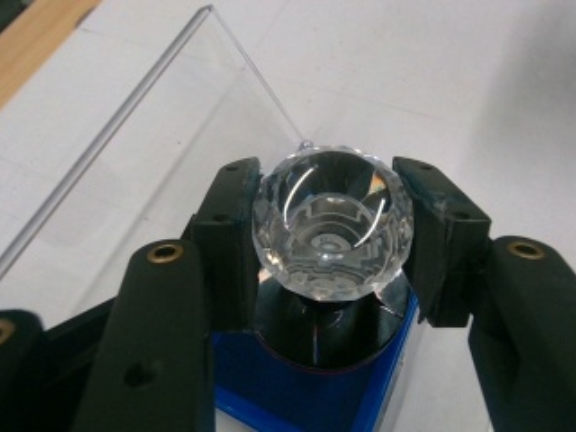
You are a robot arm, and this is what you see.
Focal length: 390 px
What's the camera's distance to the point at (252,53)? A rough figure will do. 27 centimeters.
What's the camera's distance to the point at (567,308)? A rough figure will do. 6 centimeters.
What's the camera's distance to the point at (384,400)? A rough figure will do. 15 centimeters.
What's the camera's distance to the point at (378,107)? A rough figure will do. 24 centimeters.
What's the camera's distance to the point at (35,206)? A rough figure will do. 24 centimeters.
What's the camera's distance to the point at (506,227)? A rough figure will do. 19 centimeters.
